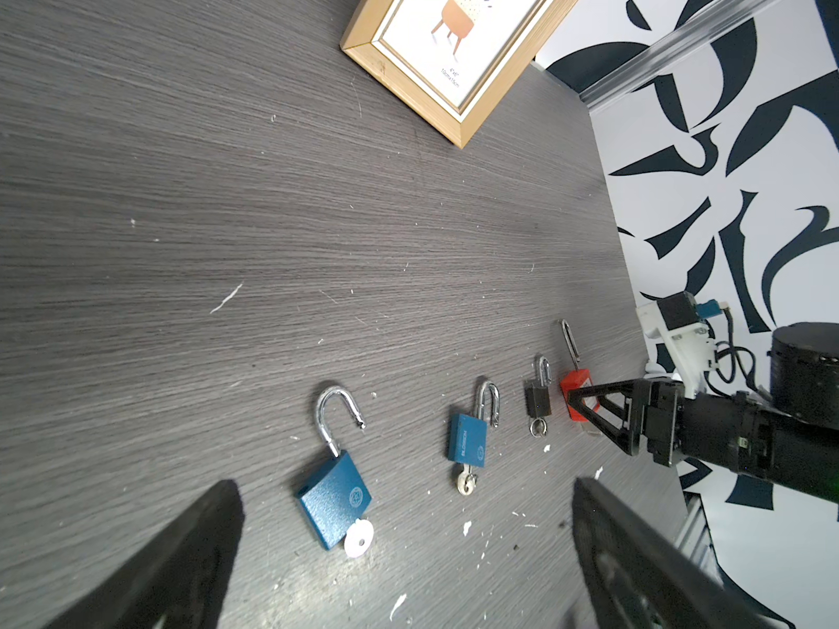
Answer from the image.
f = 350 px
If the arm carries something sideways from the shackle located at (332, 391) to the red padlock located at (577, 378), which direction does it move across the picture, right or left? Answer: Right.
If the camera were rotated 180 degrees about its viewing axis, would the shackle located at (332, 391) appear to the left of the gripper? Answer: No.
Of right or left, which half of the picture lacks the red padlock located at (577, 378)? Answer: Left.
